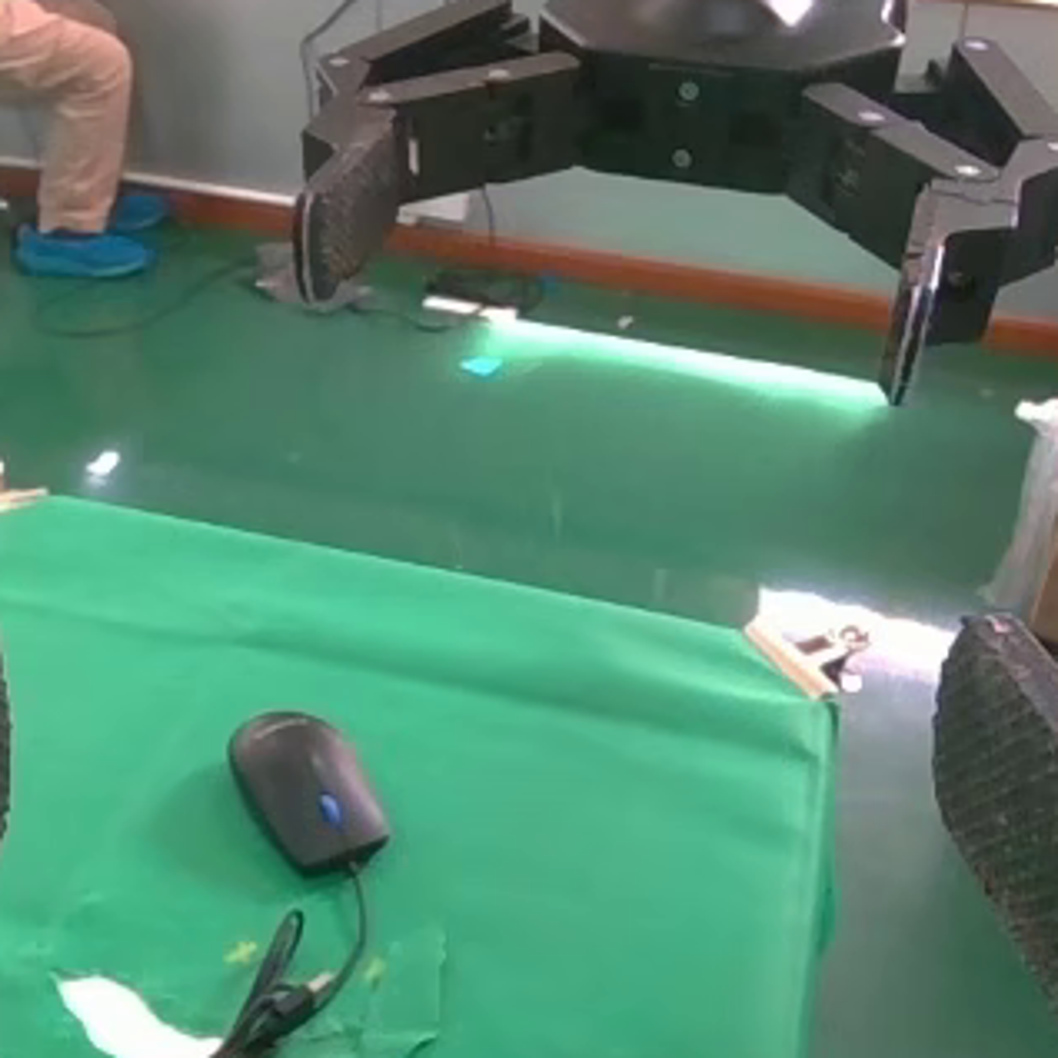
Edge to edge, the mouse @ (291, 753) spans six centimetres.
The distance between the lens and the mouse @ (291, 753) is seventy-five centimetres.
